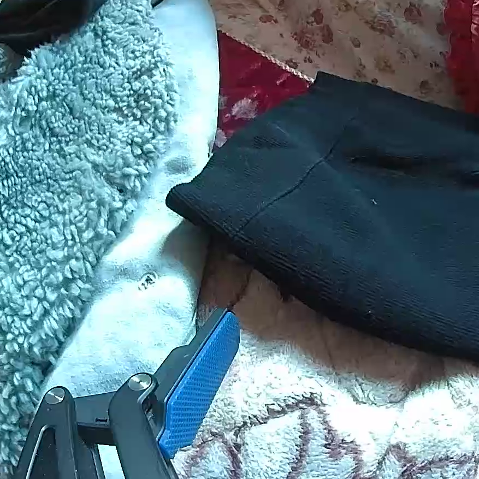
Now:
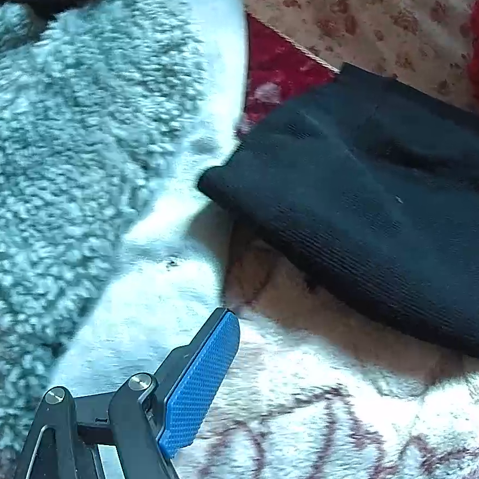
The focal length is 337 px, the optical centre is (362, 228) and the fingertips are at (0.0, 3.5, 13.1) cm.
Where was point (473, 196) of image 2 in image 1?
[455, 192]
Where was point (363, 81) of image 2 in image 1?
[340, 88]
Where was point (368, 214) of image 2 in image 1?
[345, 220]
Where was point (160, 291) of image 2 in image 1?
[138, 308]
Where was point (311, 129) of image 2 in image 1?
[283, 140]
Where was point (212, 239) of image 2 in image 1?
[186, 256]
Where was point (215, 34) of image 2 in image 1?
[188, 56]
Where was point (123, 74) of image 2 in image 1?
[97, 102]
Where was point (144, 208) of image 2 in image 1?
[122, 230]
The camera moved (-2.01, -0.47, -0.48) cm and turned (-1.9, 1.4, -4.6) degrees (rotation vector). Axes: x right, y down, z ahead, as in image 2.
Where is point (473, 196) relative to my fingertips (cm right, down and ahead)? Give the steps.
In image 1: (455, 192)
Lens distortion: too large to triangulate
Estimated depth ≈ 21.6 cm
Right of the camera ≈ 7.5 cm
Down from the camera ≈ -2.2 cm
From the fingertips = (right, down, depth) − fingertips = (7.5, -2.2, 21.6) − (0.0, 3.5, 13.1) = (7.5, -5.7, 8.5) cm
If I closed now, would that point be between the fingertips? no
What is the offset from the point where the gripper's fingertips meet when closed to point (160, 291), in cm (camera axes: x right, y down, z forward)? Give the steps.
In image 1: (138, 308)
Lens distortion: too large to triangulate
Estimated depth ≈ 14.2 cm
Right of the camera ≈ -9.9 cm
Down from the camera ≈ 3.1 cm
From the fingertips = (right, down, depth) − fingertips = (-9.9, 3.1, 14.2) − (0.0, 3.5, 13.1) = (-9.9, -0.4, 1.1) cm
If I closed now, would that point be between the fingertips? no
